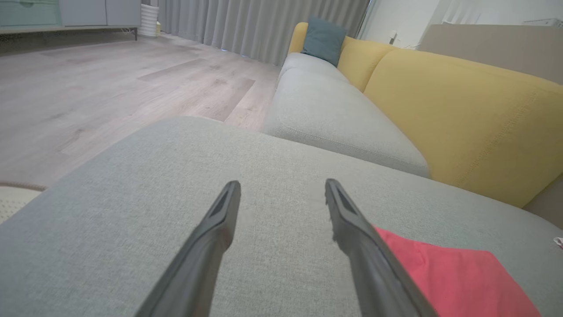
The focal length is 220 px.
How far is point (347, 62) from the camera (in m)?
2.19
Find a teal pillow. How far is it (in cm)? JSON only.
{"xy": [325, 35], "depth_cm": 245.0}
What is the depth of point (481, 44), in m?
1.04
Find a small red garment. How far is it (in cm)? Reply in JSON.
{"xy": [468, 286], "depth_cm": 21.2}
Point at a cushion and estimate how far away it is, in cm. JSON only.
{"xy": [321, 116], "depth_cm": 71.8}
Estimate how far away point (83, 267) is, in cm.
17.8
